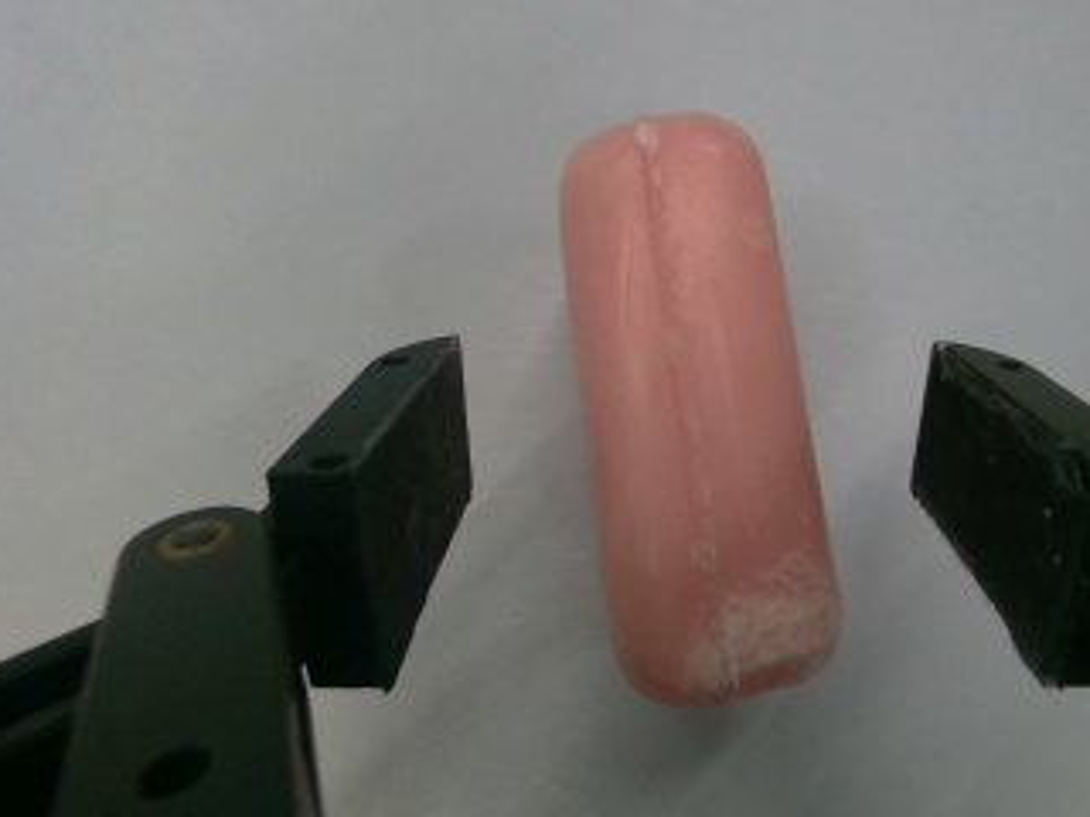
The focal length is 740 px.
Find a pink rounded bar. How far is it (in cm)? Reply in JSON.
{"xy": [723, 604], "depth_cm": 9.0}
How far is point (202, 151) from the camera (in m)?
0.153
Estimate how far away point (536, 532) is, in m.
0.143
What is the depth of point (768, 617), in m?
0.089
